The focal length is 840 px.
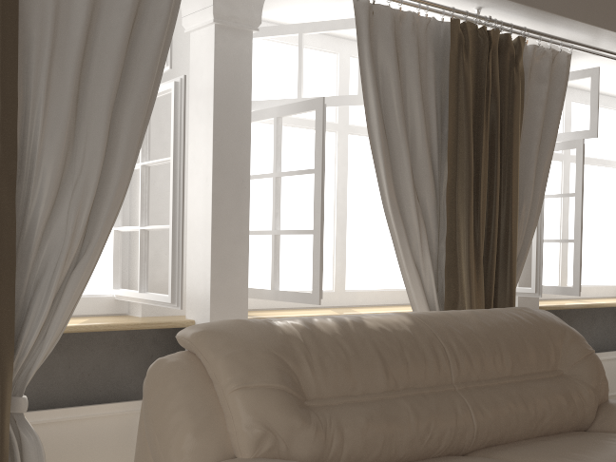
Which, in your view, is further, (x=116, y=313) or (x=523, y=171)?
(x=523, y=171)

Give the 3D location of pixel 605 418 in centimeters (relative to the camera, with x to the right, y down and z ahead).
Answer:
(113, 72, 326)

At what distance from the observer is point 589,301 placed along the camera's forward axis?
5.83 meters

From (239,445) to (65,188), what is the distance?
1125mm

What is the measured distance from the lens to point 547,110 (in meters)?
4.56

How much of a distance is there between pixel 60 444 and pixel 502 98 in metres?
2.62

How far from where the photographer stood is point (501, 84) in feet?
13.8

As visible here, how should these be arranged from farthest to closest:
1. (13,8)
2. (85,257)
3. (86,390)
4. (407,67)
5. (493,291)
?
(493,291) > (407,67) > (86,390) > (85,257) > (13,8)

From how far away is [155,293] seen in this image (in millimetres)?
3470

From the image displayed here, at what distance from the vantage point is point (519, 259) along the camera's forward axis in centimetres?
439

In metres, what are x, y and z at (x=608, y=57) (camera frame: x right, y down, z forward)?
(1.68, -0.97, 4.85)

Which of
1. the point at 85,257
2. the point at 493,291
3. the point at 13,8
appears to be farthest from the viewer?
the point at 493,291

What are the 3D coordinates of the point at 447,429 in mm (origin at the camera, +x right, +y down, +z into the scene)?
(449, 641, 2724)

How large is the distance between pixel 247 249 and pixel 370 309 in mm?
1131

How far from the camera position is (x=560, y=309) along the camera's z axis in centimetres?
542

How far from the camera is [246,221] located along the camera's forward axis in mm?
3728

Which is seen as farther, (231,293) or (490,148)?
(490,148)

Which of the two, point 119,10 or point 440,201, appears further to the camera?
point 440,201

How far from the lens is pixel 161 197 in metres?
3.87

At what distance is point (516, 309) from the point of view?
136 inches

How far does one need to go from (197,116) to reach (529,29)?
1761mm

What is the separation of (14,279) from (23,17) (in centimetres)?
86

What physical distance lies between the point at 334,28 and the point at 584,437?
7.16ft
